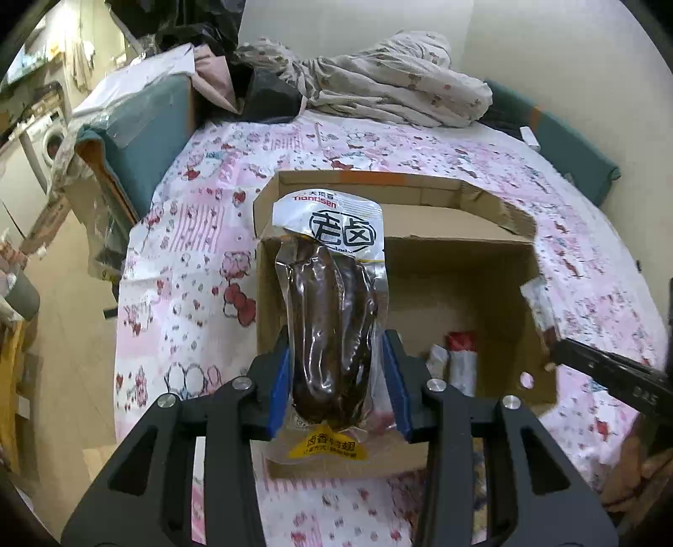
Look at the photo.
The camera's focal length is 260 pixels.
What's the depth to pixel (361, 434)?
4.0 in.

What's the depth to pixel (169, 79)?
16.5 in.

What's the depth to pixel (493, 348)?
10.9 in.

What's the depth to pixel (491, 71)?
38.9 in.

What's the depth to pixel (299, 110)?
29.7 in.

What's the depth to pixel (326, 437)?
3.8 in.

